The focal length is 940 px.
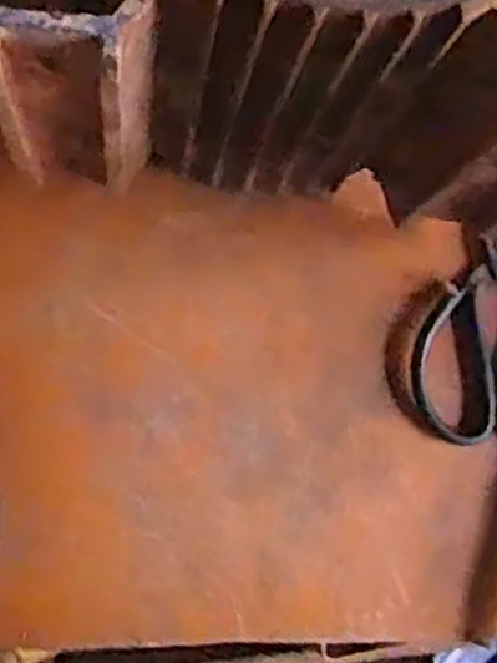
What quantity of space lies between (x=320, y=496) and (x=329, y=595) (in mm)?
52

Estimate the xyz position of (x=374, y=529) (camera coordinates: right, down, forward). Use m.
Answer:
(0.068, 0.106, 0.541)

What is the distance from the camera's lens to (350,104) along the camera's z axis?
407 mm

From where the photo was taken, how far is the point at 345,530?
54.0 centimetres

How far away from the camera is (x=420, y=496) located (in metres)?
0.55

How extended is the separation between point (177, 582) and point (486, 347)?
221 mm

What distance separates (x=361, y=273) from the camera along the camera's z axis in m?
0.55

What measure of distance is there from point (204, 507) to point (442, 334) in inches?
6.62

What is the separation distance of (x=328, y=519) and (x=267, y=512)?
34 millimetres

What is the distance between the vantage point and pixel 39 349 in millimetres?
545

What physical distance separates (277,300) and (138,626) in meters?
0.19

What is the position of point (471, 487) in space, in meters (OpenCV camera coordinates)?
(0.123, 0.085, 0.554)

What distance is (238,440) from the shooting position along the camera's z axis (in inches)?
21.19

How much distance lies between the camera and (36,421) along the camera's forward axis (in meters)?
0.54

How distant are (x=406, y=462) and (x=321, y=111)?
0.22 m

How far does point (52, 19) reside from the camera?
332 millimetres

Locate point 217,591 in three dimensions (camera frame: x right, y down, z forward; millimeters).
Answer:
(-18, 138, 527)

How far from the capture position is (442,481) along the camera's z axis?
548 millimetres
